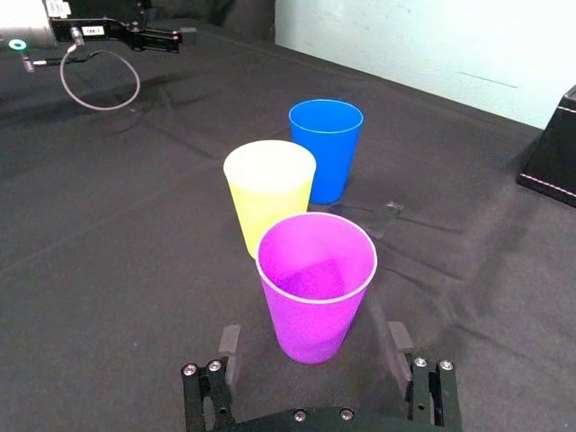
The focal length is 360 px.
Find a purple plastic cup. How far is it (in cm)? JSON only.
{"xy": [317, 261], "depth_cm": 23.3}
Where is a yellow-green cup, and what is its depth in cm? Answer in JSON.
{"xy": [268, 173], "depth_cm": 27.4}
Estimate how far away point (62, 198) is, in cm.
34.9
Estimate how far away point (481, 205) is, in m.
0.35
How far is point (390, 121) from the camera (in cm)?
47.6
